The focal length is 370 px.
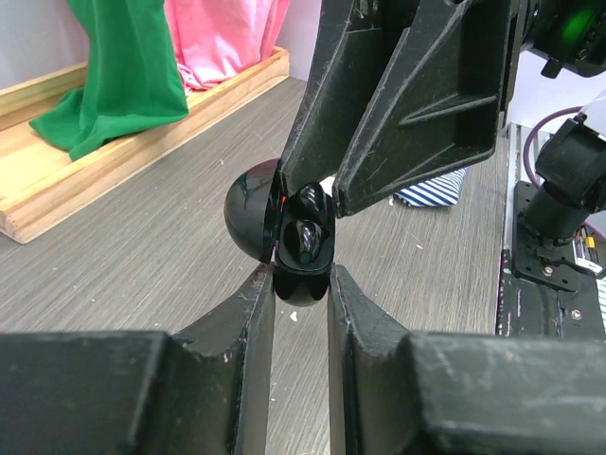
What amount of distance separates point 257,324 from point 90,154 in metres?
0.437

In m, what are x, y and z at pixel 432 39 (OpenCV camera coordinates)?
(0.042, -0.062, 0.120)

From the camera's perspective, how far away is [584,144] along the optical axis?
1.261 feet

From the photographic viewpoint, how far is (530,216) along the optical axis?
18.52 inches

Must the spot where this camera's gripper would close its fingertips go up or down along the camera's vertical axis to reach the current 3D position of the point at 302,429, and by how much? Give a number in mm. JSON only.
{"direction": "down", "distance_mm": 143}

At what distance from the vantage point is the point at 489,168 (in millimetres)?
591

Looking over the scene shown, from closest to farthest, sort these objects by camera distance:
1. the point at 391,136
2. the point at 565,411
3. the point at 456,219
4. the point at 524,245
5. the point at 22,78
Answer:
the point at 565,411 < the point at 391,136 < the point at 524,245 < the point at 456,219 < the point at 22,78

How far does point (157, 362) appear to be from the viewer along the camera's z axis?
3.7 cm

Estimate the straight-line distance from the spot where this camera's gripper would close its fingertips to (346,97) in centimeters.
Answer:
7.3

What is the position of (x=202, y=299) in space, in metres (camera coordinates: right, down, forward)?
(-0.101, 0.070, 0.370)

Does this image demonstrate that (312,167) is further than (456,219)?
No

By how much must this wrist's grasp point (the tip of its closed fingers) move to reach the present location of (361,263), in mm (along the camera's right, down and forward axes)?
(68, 23, 273)

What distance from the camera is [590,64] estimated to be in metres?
0.220

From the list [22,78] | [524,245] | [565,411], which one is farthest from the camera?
[22,78]

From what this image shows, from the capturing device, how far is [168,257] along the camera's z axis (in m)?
0.403

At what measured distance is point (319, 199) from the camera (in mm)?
136

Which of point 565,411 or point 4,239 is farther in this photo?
point 4,239

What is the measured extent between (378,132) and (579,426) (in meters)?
0.100

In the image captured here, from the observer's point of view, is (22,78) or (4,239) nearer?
(4,239)

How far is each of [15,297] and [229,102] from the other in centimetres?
41.4

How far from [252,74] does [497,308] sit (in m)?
0.527

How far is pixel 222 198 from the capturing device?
1.574 ft

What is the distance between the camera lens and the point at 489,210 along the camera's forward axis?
51.4 cm

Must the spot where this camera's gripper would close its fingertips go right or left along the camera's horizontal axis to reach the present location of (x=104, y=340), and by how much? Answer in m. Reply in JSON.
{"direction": "left", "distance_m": 0.016}

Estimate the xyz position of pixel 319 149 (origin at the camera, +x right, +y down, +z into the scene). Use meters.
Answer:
(0.006, -0.031, 0.145)

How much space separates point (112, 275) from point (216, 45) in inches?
19.05

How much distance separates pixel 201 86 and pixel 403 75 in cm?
61.9
